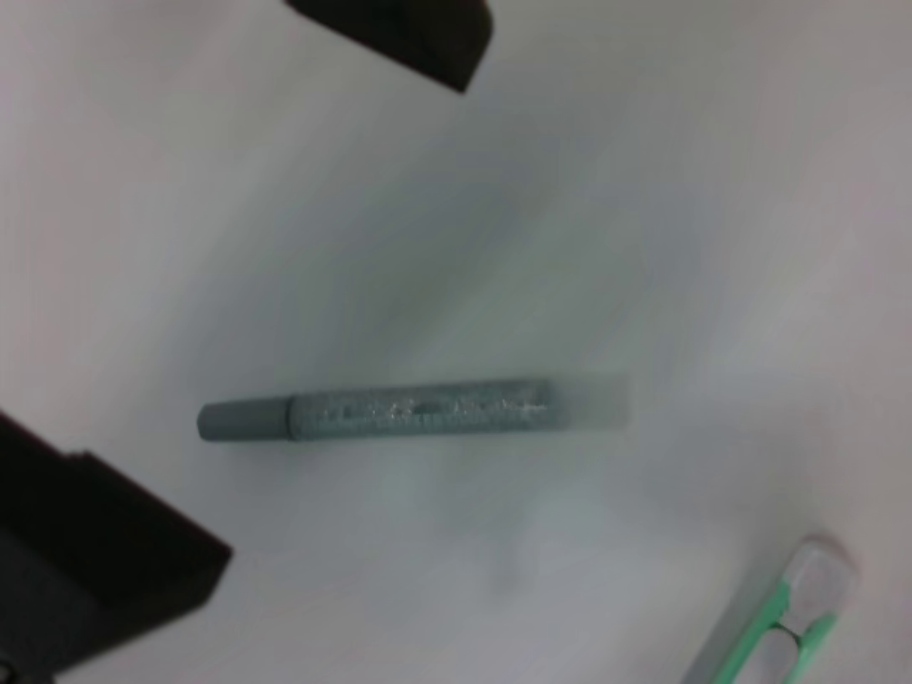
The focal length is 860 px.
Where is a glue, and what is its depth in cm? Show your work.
Location: (382, 413)
Endpoints: (197, 418), (628, 401)
Size in pixels = sqrt((628 - 197)**2 + (418 - 401)**2) = 431 px
Physical size ~ 13.1 cm
Depth = focal length * physical size / size in pixels = 860 * 13.1 / 431 = 26.1 cm
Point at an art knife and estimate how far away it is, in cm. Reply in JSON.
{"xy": [777, 627], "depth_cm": 20.7}
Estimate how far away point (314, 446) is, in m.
0.263
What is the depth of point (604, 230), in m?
0.237
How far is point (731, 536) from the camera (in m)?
0.221
